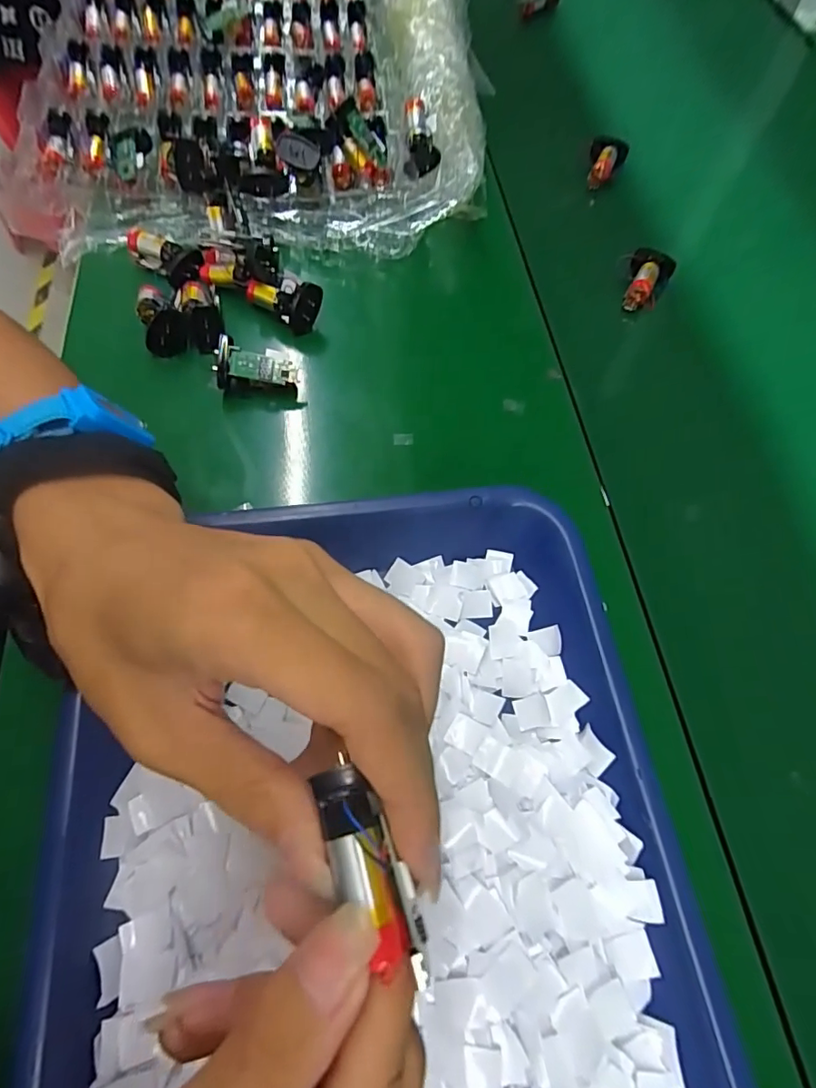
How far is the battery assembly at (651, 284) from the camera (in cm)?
39.9
